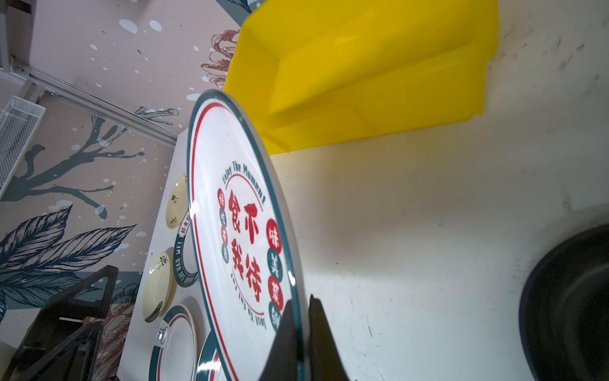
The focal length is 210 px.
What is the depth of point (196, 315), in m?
0.425
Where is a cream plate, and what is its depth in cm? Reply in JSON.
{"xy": [176, 210], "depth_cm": 61.2}
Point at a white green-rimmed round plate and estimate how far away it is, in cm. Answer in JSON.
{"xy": [246, 249], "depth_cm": 15.9}
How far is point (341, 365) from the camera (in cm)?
6.1
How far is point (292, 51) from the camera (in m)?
0.444
